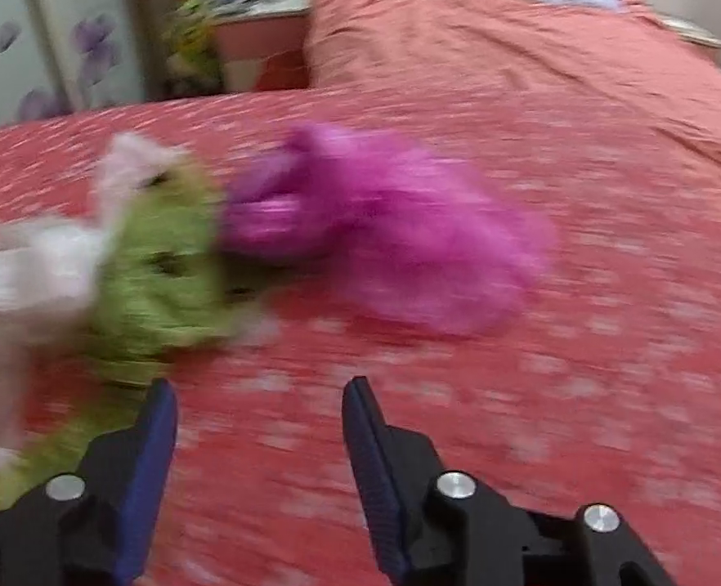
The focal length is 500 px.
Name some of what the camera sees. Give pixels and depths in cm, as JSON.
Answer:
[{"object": "white bag", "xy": [18, 284], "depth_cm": 16.5}, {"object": "green bag", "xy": [158, 275], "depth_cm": 20.6}, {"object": "magenta bag", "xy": [387, 235], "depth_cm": 22.5}]

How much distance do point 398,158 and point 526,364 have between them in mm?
127

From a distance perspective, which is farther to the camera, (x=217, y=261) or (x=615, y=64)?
(x=615, y=64)

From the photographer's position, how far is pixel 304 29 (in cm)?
178.5

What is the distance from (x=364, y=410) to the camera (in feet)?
0.35

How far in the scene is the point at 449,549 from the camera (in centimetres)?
7.3

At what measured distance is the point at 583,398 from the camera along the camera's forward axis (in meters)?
0.19

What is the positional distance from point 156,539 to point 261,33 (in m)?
2.02

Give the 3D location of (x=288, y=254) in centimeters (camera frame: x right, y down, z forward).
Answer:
(-3.2, -1.7, 22.6)

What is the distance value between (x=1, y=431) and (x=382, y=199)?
201 mm

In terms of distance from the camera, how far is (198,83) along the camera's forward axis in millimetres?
2101

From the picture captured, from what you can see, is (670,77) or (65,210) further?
(670,77)

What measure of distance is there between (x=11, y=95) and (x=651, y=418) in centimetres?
163.2

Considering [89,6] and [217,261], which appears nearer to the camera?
[217,261]

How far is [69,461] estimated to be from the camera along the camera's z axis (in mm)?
157

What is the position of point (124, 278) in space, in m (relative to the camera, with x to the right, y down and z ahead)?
(-0.098, -0.006, 0.195)

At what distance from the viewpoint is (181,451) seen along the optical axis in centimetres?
17.4

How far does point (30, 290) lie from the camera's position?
166 millimetres
